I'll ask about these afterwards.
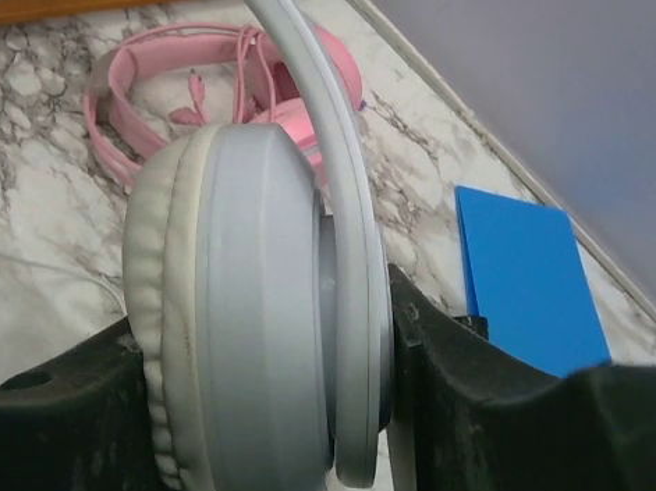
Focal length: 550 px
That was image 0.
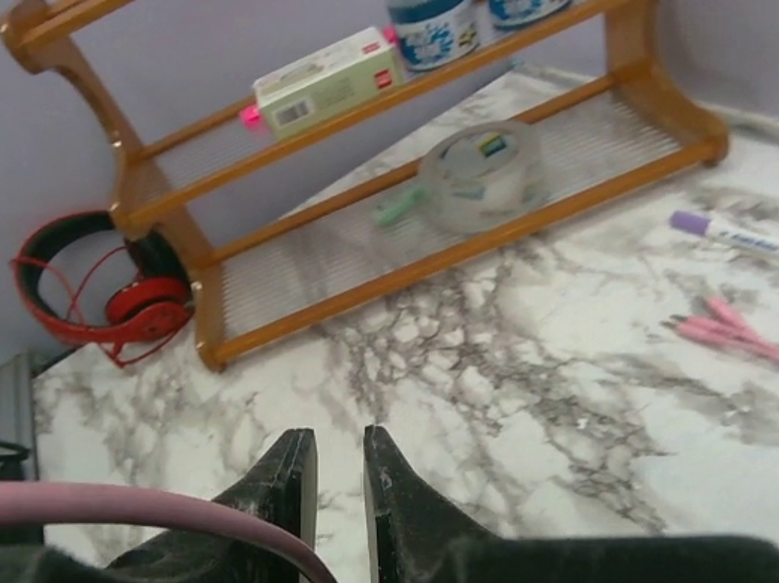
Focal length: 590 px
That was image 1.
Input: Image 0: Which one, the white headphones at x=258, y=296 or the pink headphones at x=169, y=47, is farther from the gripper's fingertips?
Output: pink headphones
